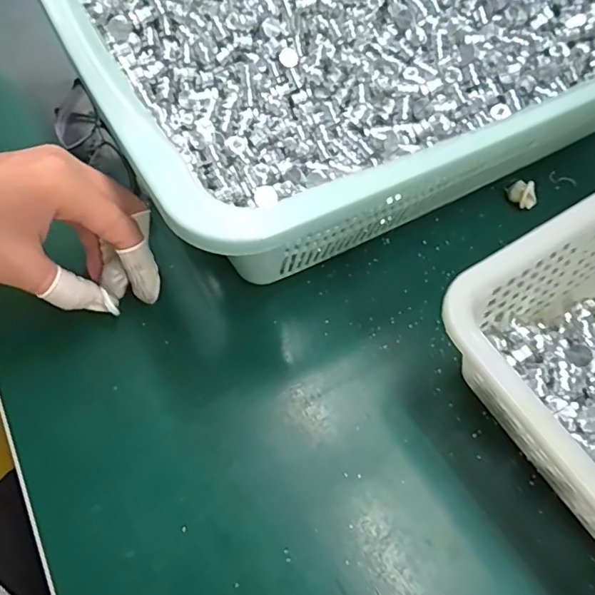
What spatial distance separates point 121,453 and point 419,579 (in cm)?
17.7

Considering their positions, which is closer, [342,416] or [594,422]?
[594,422]

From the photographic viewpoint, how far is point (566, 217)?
0.276m

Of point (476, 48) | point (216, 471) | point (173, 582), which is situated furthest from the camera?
point (476, 48)

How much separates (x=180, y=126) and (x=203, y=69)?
0.199 ft

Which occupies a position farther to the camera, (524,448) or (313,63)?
(313,63)

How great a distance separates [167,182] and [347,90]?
206mm

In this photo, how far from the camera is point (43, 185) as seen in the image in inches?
9.81

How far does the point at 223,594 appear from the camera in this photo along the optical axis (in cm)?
26.1

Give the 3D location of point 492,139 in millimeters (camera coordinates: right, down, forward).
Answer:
(99, -80, 258)

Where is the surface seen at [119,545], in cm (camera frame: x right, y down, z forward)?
(-9.4, 13.1, 26.9)

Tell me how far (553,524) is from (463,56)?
320 millimetres

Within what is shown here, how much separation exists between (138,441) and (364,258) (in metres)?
0.189

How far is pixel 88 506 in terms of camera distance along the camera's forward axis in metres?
0.277

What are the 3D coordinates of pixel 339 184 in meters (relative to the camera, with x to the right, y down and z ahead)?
(0.019, -0.053, 0.237)

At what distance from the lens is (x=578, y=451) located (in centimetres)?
21.9

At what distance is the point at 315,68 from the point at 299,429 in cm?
26.8

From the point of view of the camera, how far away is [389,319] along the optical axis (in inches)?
13.29

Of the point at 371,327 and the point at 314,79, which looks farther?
the point at 314,79

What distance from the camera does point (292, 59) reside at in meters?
0.392

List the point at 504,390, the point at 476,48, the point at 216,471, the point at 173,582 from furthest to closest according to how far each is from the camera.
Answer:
the point at 476,48 > the point at 216,471 > the point at 173,582 > the point at 504,390

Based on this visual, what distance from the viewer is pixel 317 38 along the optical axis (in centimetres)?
39.7

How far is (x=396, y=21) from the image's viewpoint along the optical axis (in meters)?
0.401
